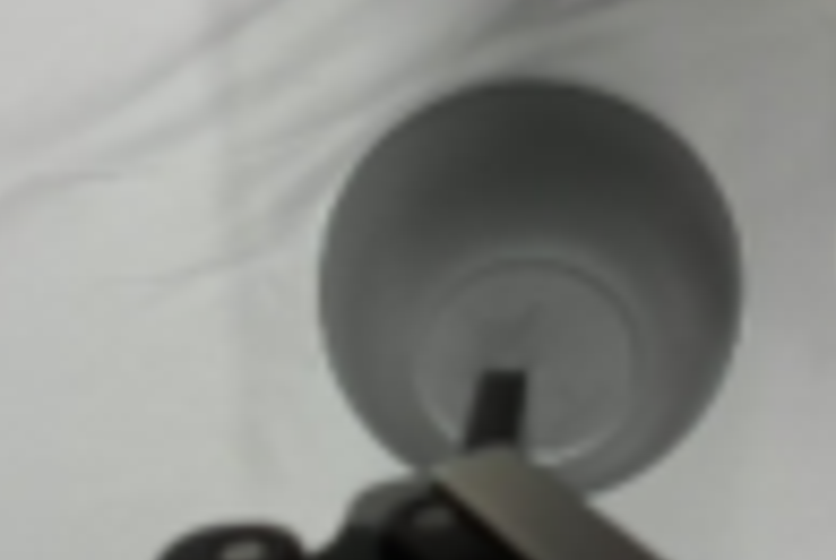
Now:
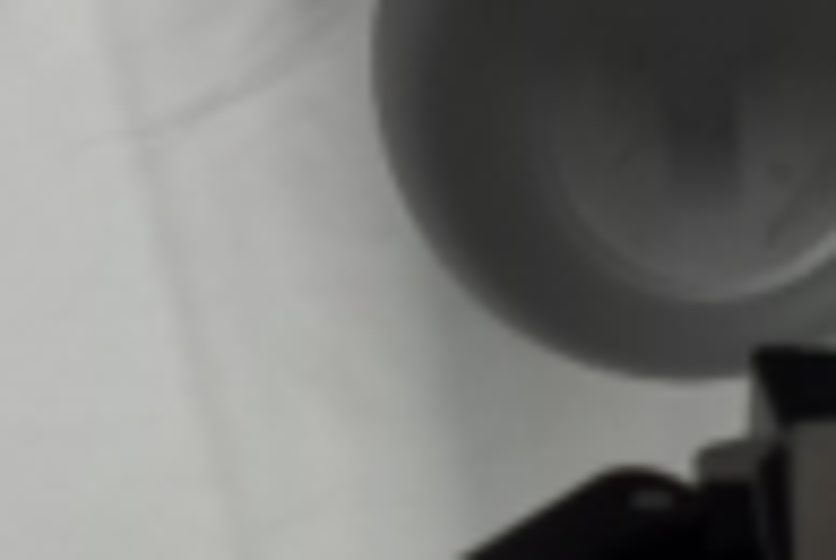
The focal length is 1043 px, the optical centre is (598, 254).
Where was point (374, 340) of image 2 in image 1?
[298, 436]
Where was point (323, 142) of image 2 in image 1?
[279, 303]
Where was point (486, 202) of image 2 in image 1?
[379, 383]
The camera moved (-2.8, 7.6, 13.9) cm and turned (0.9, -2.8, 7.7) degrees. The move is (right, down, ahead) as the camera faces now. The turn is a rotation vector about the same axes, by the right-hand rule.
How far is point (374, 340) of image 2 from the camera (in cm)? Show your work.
Same point in image 1: (298, 436)
Lens distortion: small
Corrected for the turn = (298, 436) rotated by (-0.9, 2.8, -7.7) degrees = (379, 485)
Shift in y = 485 - 340 = 145 px
Pixels from centre = 485 - 254 = 231 px
Depth = (focal length * move down - pixels from centre * move ahead) / shift = (1043 * 7.6 - 231 * 13.9) / 145 = (7926.8 - 3210.9) / 145 = 4715.9 / 145 = 32.5 cm
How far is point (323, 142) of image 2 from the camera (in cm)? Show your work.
Same point in image 1: (279, 303)
Lens distortion: small
Corrected for the turn = (279, 303) rotated by (-0.9, 2.8, -7.7) degrees = (344, 357)
Shift in y = 357 - 142 = 215 px
Pixels from centre = 357 - 254 = 103 px
Depth = (focal length * move down - pixels from centre * move ahead) / shift = (1043 * 7.6 - 103 * 13.9) / 215 = (7926.8 - 1431.7) / 215 = 6495.1 / 215 = 30.2 cm
